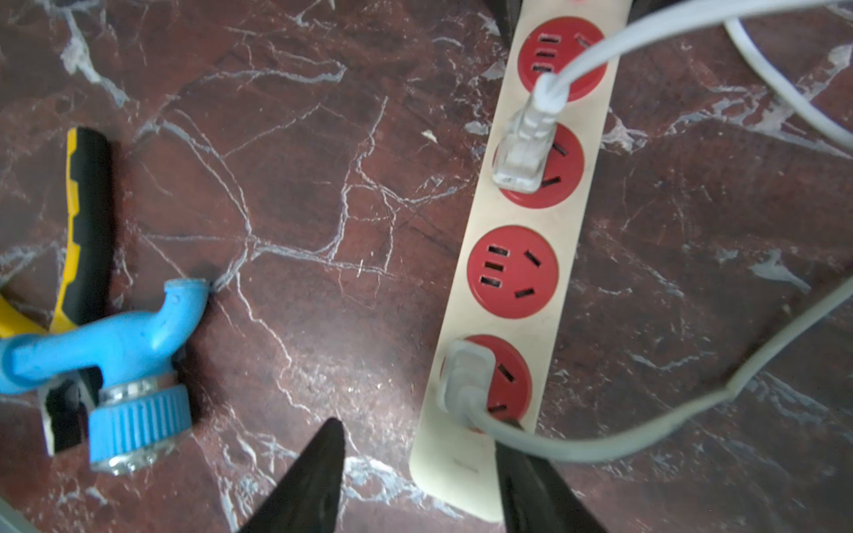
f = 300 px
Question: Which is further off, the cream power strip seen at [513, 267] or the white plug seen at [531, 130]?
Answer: The cream power strip

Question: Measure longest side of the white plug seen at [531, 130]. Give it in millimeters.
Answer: 44 millimeters

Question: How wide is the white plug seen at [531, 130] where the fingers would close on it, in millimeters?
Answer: 17 millimeters

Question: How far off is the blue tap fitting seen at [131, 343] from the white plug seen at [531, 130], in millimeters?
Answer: 206 millimeters

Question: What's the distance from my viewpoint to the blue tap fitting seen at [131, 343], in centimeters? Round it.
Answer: 15 centimeters

